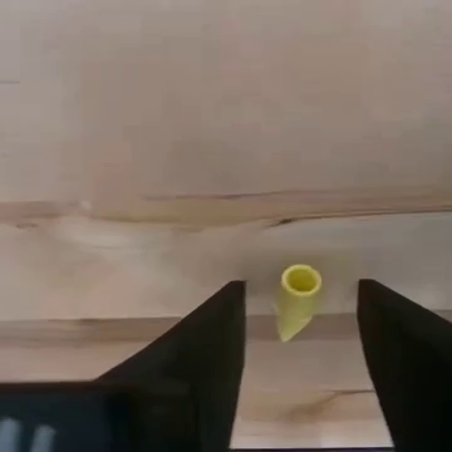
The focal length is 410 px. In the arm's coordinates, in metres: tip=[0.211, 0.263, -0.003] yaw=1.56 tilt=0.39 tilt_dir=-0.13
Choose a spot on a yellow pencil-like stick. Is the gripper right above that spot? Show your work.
Yellow pencil-like stick: at (301, 280)
Where the gripper would land: (308, 294)
Gap right in the image ≈ -0.002 m
Gap up in the image ≈ 0.001 m
Image right, in the arm's axes = (cos(yaw), sin(yaw)) = (cos(1.56), sin(1.56)) = (0.011, 1.000)
Image up, in the arm's axes = (-sin(yaw), cos(yaw)) = (-1.000, 0.011)
Move = gap right × image right + gap up × image up = -0.002 × (0.011, 1.000) + 0.001 × (-1.000, 0.011) = (-0.001, -0.002) m
New position = tip + move = (0.211, 0.263) + (-0.001, -0.002) = (0.210, 0.261) m
Distance to move = √((-0.001)² + (-0.002)²) = 0.002 m
Lined up (within 0.02 m)? 0.002 < 0.02, so yes
